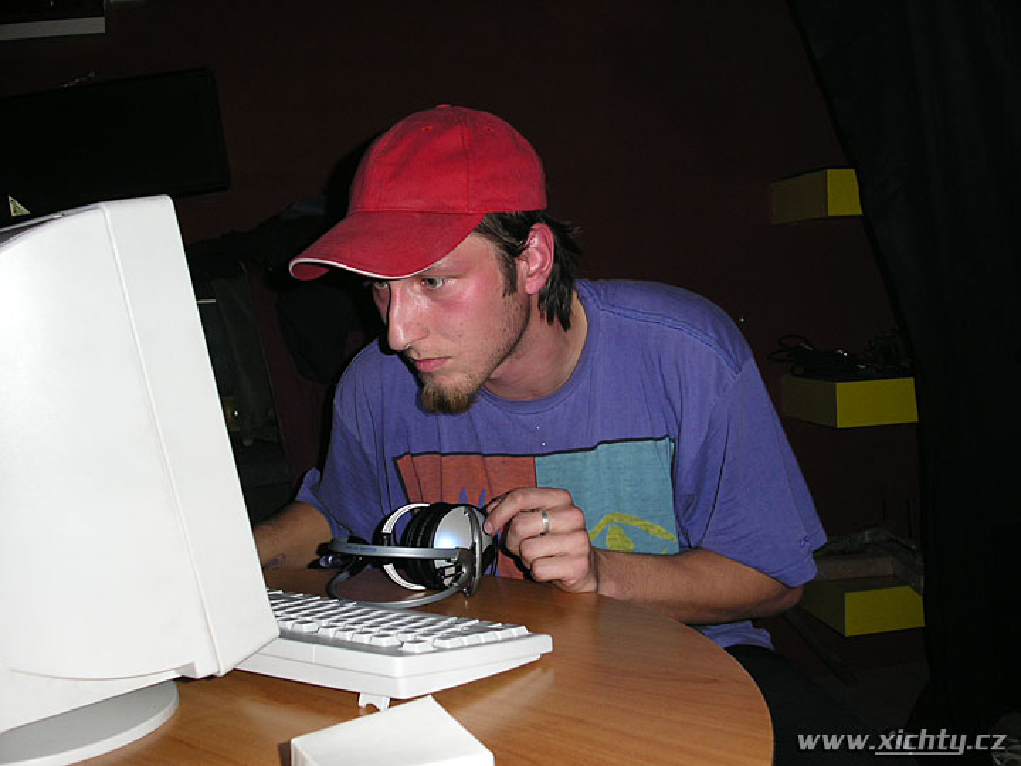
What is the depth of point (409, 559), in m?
1.055
